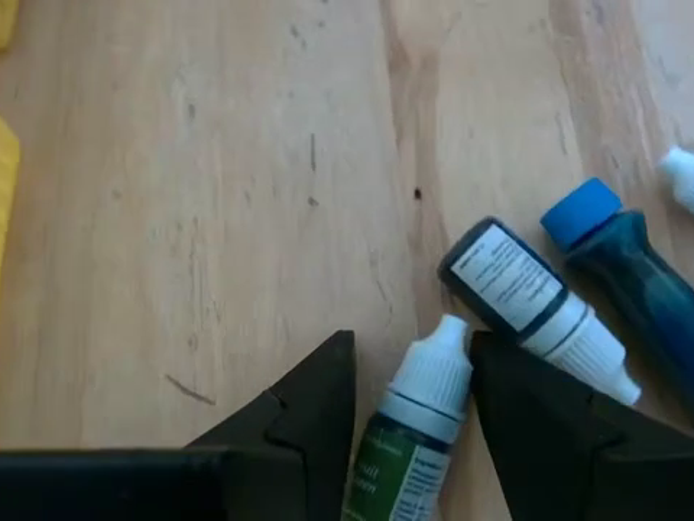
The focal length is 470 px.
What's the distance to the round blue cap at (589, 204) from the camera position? 9.5 cm
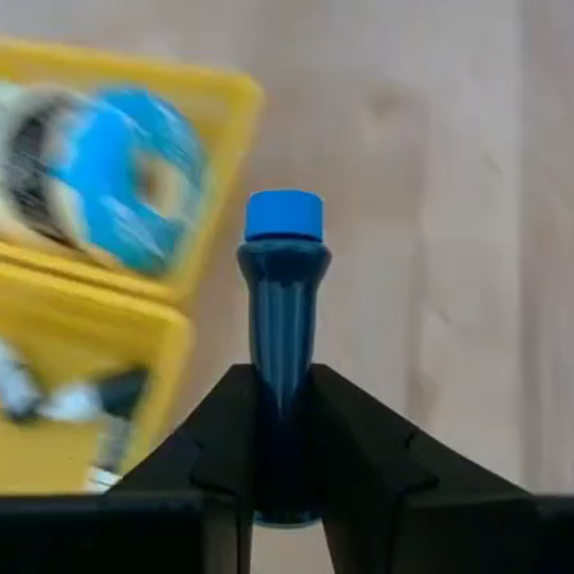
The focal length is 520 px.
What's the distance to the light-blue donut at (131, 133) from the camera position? 20.9 cm
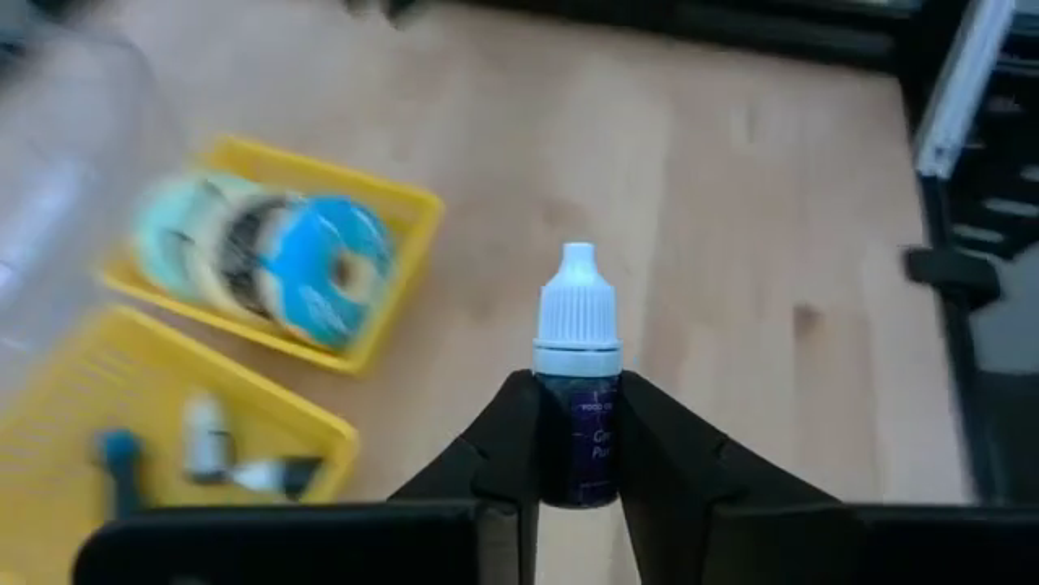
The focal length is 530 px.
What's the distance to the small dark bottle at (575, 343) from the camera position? 9.7 cm
